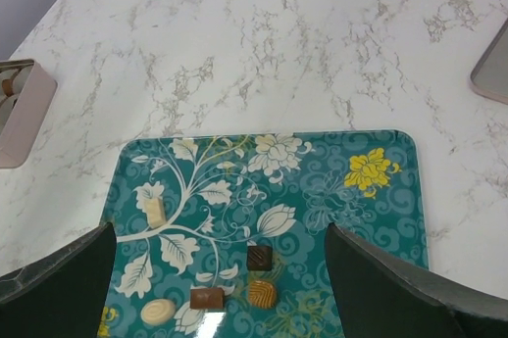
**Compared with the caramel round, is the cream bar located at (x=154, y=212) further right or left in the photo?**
Left

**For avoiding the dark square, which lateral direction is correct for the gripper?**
Left

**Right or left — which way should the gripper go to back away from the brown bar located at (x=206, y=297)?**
Right

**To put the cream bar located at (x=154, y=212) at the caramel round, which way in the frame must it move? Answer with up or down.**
Down

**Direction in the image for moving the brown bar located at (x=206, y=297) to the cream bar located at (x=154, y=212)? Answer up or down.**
Up

